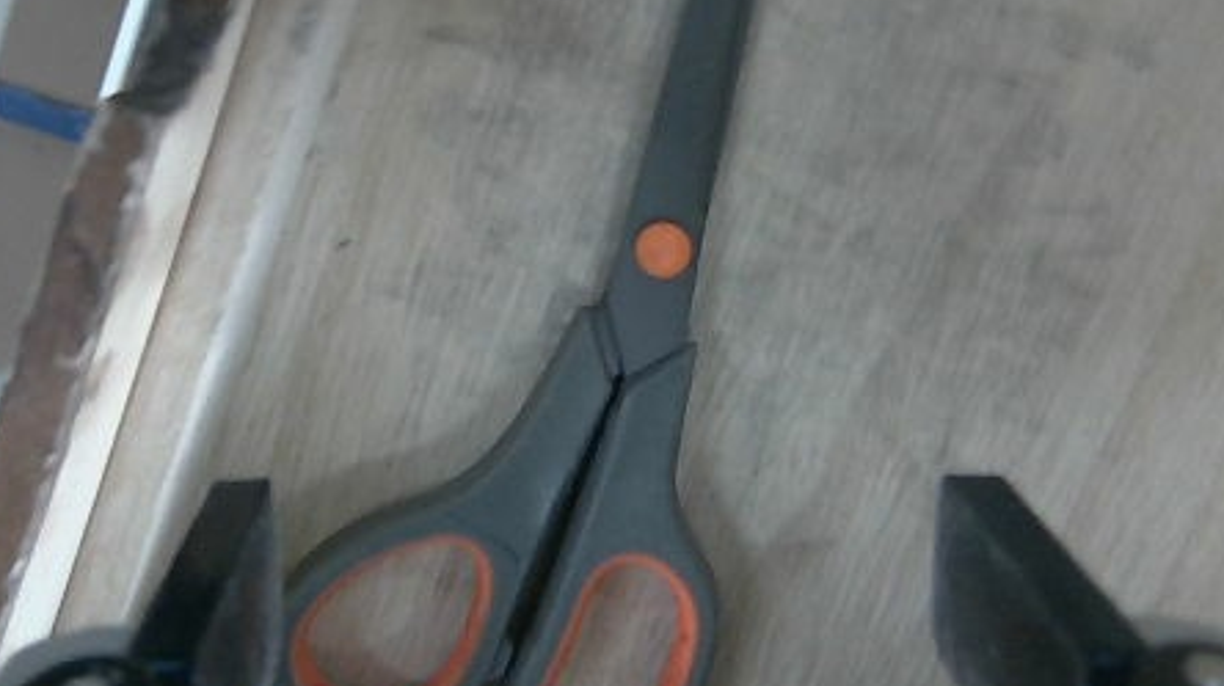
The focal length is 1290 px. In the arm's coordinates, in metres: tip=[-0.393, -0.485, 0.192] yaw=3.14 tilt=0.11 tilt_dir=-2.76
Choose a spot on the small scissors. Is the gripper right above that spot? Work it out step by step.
Small scissors: at (569, 502)
Going straight down, the gripper lands at: (545, 342)
Offset right in the picture: about 0.003 m
Offset up in the picture: about -0.029 m
Picture right, in the arm's axes = (cos(yaw), sin(yaw)) = (cos(3.14), sin(3.14)) = (-1.000, 0.002)
Picture up, in the arm's axes = (-sin(yaw), cos(yaw)) = (-0.002, -1.000)
Move = offset right * picture right + offset up * picture up = 0.003 * (-1.000, 0.002) + (-0.029) * (-0.002, -1.000) = (-0.003, 0.029) m
Goal = tip + move = (-0.393, -0.485) + (-0.003, 0.029) = (-0.396, -0.456) m
Distance to move = sqrt((-0.003)^2 + 0.029^2) = 0.029 m
Lined up (within 0.02 m)? 0.029 >= 0.02, so no
